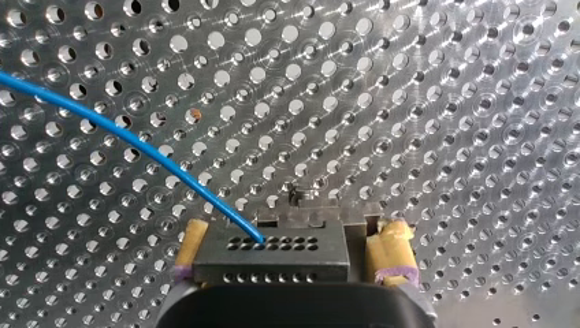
What depth does the camera see pixel column 509, row 235 at?
[A] 0.286 m
[B] 0.444 m
[C] 0.119 m
[D] 0.184 m
[A]
Let me know the depth of pixel column 26, row 49.
[A] 0.415 m
[B] 0.221 m
[C] 0.117 m
[B]
How distant is pixel column 534, row 153 from pixel column 264, row 198?
[A] 0.174 m
[B] 0.099 m
[A]
What depth would a depth sensor at the camera report for pixel column 264, row 198?
[A] 0.535 m
[B] 0.130 m
[C] 0.263 m
[D] 0.064 m
[C]
Please compute the straight-line distance between pixel column 509, row 235 and pixel column 138, row 253.
[A] 0.452 m
[B] 0.809 m
[C] 0.252 m
[C]
Camera-to-pixel column 138, row 253 range?
[A] 0.080 m
[B] 0.505 m
[C] 0.274 m
[D] 0.148 m
[C]
Please report the distance between the lens and pixel column 327, row 135.
[A] 0.251 m
[B] 0.816 m
[C] 0.551 m
[D] 0.372 m
[A]
